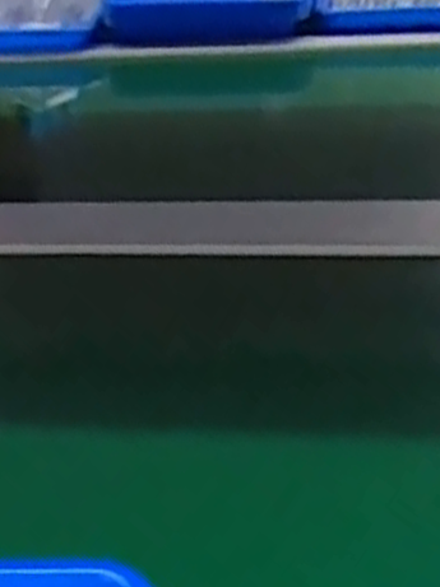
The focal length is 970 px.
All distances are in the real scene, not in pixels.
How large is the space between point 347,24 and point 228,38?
0.149 meters

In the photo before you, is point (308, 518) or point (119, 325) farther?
point (119, 325)

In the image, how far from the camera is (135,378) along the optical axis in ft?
6.137

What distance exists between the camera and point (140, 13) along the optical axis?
1193mm

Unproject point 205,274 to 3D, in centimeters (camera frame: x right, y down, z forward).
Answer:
(-2.5, -3.2, 170.0)

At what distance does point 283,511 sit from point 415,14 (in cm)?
76.2

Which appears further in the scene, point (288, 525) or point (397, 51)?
point (397, 51)

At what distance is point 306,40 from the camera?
124.7cm

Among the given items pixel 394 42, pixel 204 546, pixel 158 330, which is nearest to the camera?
pixel 204 546

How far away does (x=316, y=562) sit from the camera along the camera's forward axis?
0.606 metres

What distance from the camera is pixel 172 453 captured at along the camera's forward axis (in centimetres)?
59.6

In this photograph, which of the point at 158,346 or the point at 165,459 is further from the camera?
the point at 158,346

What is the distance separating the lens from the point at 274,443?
0.596 metres

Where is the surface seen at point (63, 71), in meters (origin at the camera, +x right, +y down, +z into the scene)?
(-0.214, -0.301, 1.338)

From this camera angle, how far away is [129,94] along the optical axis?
4.186 ft

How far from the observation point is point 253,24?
121.9 centimetres

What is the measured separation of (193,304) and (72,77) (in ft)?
1.767

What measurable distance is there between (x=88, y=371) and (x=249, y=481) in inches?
51.38

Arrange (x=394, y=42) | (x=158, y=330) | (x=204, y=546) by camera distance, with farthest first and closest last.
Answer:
(x=158, y=330), (x=394, y=42), (x=204, y=546)

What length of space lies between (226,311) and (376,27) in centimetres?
70.6

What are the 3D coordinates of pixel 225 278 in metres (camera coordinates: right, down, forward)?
(0.008, -0.026, 1.714)

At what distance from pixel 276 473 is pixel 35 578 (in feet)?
0.671

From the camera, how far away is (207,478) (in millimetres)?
597
